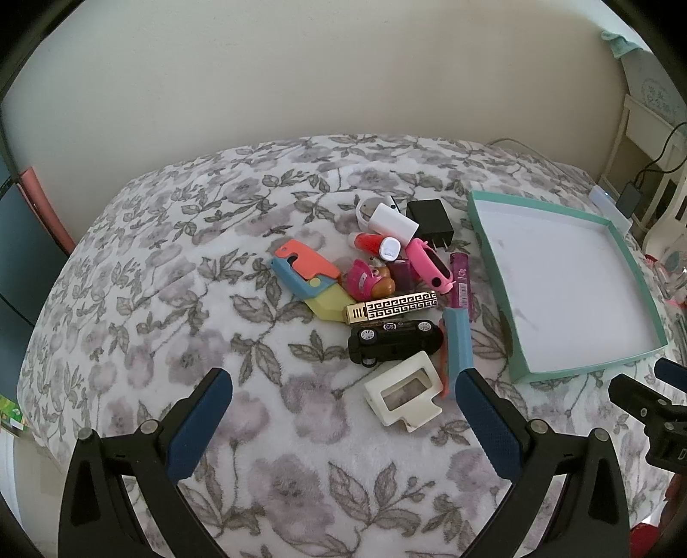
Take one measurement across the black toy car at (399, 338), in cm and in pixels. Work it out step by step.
Physical size ≈ 7.3 cm
Opposite edges: (348, 349), (440, 330)
Size in the image = √((440 − 348)² + (349 − 330)²) = 94 px
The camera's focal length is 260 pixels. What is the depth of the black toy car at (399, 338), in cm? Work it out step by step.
Depth = focal length × physical size / size in the image = 260 × 7.3 / 94 = 20.2 cm
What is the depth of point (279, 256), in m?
0.26
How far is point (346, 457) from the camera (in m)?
0.17
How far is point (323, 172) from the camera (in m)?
0.38
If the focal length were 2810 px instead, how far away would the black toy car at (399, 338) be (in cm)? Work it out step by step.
Depth = focal length × physical size / size in the image = 2810 × 7.3 / 94 = 218.2 cm
